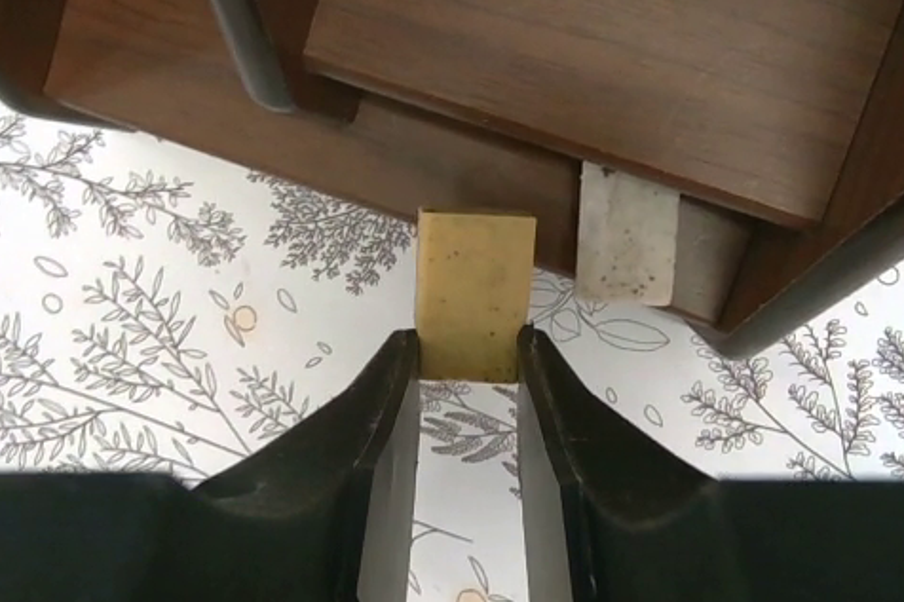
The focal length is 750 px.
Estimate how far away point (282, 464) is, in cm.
8.1
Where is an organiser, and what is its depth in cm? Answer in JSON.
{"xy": [608, 16], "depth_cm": 12.4}
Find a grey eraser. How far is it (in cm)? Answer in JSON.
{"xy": [627, 236], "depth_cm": 15.4}
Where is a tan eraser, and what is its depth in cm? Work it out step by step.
Pixel: (477, 278)
Endpoints: (470, 379), (477, 212)
Size in pixels = √((477 − 470)² + (379 − 212)²) = 167 px
Real size ≈ 3.2 cm
Distance = focal length × real size / size in pixels = 750 × 3.2 / 167 = 14.4 cm
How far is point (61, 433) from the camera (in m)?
0.23
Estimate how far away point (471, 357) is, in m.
0.14
